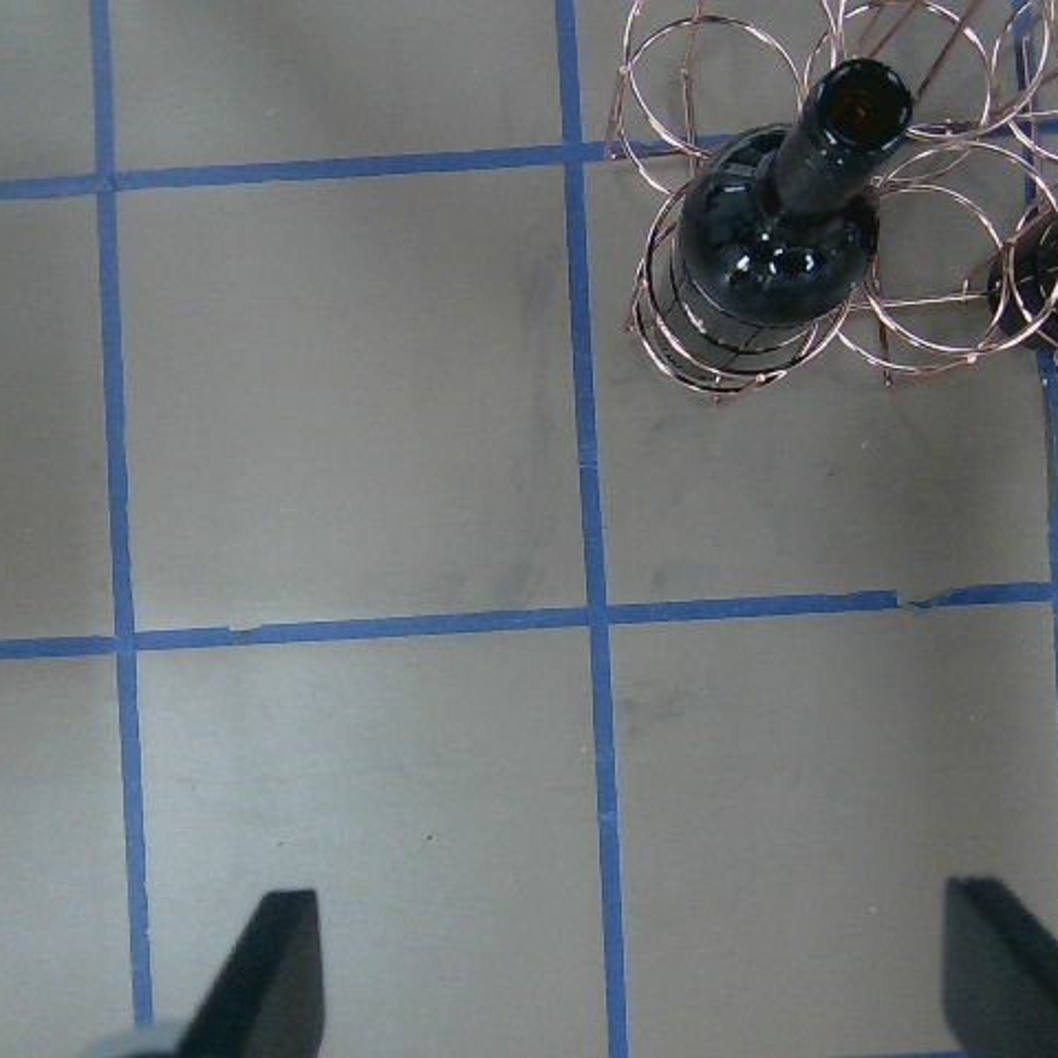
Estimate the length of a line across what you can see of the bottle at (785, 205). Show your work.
Actual size ~ 6.9 cm
Endpoints: (736, 136), (848, 294)
Size in pixels = sqrt((848 - 736)**2 + (294 - 136)**2) = 194 px
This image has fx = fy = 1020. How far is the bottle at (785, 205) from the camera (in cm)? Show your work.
Depth = focal length * actual size / size in pixels = 1020 * 6.9 / 194 = 36.3 cm
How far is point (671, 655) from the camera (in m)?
0.52
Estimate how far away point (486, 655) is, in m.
0.52
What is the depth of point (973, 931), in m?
0.14
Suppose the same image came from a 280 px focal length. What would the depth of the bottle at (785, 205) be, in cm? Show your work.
Depth = focal length * actual size / size in pixels = 280 * 6.9 / 194 = 10.0 cm
